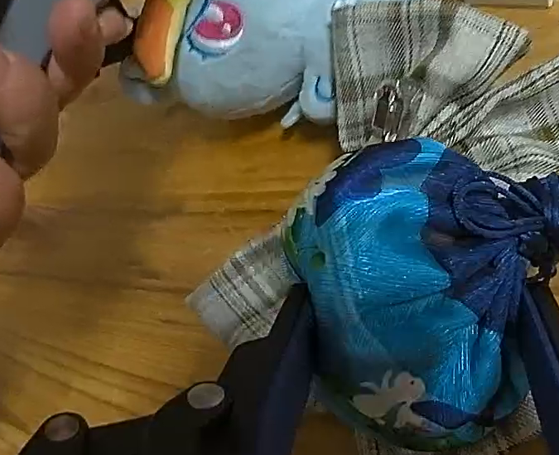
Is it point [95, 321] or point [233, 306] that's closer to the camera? Looks like point [233, 306].
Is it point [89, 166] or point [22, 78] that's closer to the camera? Looks like point [22, 78].
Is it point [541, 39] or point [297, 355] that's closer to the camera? Looks like point [297, 355].
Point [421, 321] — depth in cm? Approximately 10.2 cm.
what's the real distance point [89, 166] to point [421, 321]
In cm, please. Roughly 24.7 cm in a straight line.
